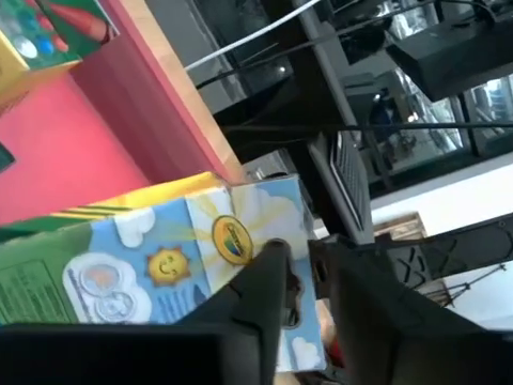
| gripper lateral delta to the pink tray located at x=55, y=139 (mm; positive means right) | -153 |
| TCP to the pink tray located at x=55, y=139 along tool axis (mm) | 127 |
